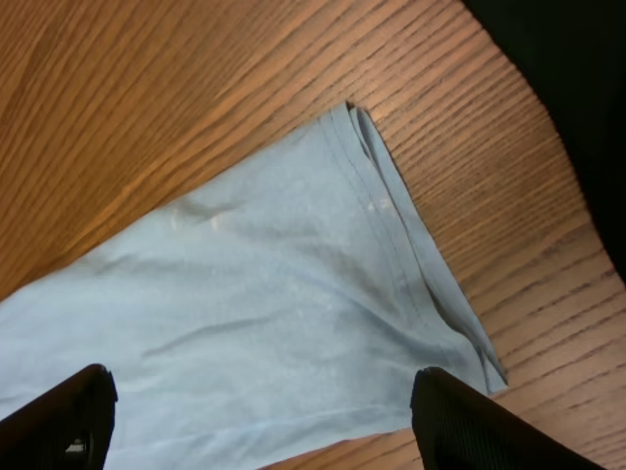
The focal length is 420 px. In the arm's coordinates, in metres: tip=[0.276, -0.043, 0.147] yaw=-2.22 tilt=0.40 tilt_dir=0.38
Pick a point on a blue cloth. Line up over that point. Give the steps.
Blue cloth: at (264, 308)
Going straight down, the gripper lands at: (358, 240)
Offset right in the image ≈ -0.057 m
Offset up in the image ≈ -0.049 m
Image right, in the arm's axes = (cos(yaw), sin(yaw)) = (cos(-2.22), sin(-2.22)) = (-0.605, -0.797)
Image up, in the arm's axes = (-sin(yaw), cos(yaw)) = (0.797, -0.605)
Move = offset right * image right + offset up * image up = -0.057 * (-0.605, -0.797) + (-0.049) * (0.797, -0.605) = (-0.005, 0.075) m
New position = tip + move = (0.276, -0.043) + (-0.005, 0.075) = (0.271, 0.032) m
Length of the move = sqrt((-0.005)^2 + 0.075^2) = 0.075 m
Lined up before moving (within 0.02 m)? 0.075 >= 0.02, so no
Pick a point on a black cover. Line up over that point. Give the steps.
Black cover: at (595, 52)
Going straight down, the gripper lands at: (358, 240)
Offset right in the image ≈ 0.096 m
Offset up in the image ≈ 0.090 m
Image right, in the arm's axes = (cos(yaw), sin(yaw)) = (cos(-2.22), sin(-2.22)) = (-0.605, -0.797)
Image up, in the arm's axes = (-sin(yaw), cos(yaw)) = (0.797, -0.605)
Move = offset right * image right + offset up * image up = 0.096 * (-0.605, -0.797) + 0.090 * (0.797, -0.605) = (0.014, -0.131) m
New position = tip + move = (0.276, -0.043) + (0.014, -0.131) = (0.290, -0.174) m
Length of the move = sqrt(0.014^2 + (-0.131)^2) = 0.132 m
Lined up before moving (within 0.02 m)? 0.132 >= 0.02, so no
